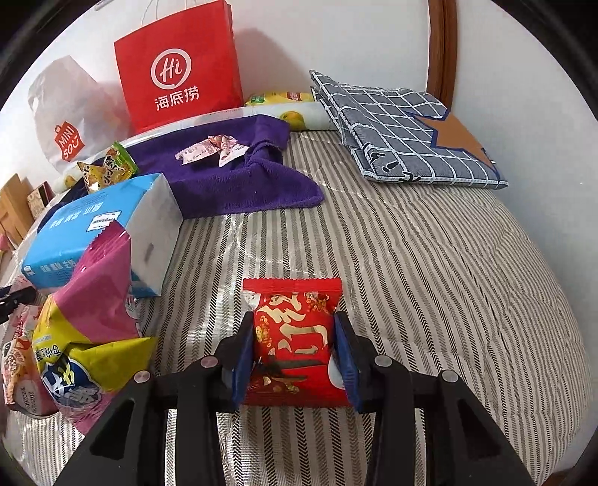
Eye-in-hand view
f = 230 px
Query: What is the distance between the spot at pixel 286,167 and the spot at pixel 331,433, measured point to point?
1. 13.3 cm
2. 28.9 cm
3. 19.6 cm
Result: 3
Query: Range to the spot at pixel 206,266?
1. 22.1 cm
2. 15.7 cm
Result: 2
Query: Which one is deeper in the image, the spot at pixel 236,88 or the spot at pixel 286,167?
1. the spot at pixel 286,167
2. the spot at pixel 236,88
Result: 2
